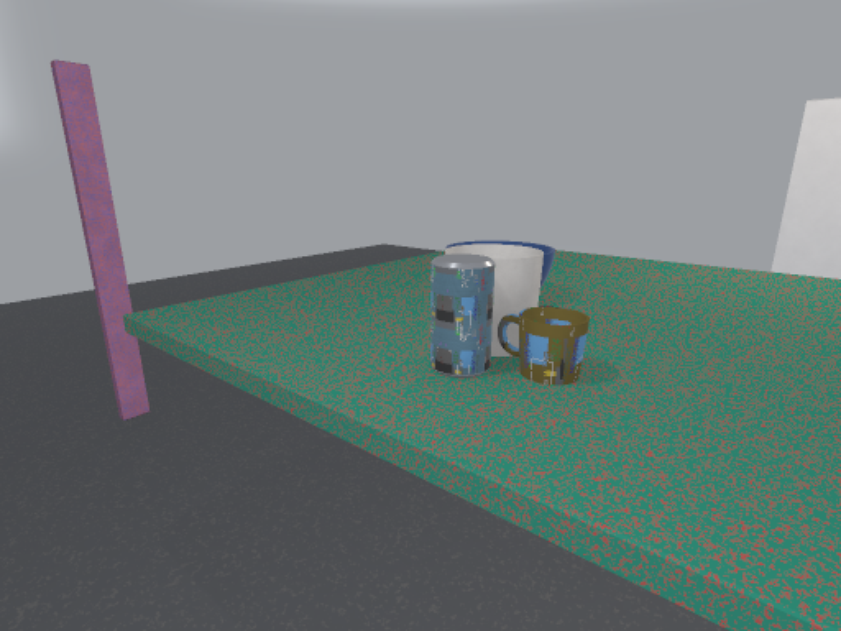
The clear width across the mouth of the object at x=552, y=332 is 0.06 metres.
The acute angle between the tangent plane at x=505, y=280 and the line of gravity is 2°.
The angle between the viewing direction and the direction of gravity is 74°.
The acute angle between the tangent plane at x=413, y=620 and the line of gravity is 90°.
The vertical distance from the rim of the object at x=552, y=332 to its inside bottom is 0.06 metres.
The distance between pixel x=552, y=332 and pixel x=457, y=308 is 0.10 metres.
